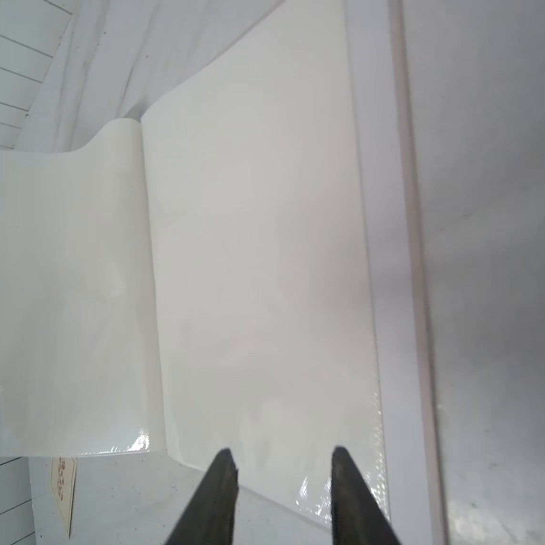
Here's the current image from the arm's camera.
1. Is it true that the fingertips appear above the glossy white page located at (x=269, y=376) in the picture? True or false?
false
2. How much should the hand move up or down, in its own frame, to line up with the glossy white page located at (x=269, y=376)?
3.0 centimeters down
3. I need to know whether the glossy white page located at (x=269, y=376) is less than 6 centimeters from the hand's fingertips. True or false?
false
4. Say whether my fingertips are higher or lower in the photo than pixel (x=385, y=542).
higher
